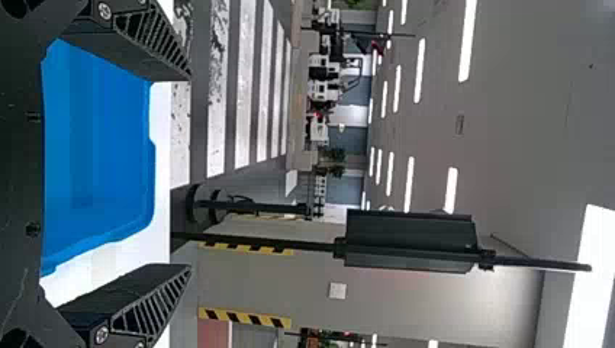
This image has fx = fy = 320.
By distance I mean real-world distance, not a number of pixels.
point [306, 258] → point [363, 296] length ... 0.54 metres.
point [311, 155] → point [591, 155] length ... 5.80 metres.
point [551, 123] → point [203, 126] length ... 2.72 metres.
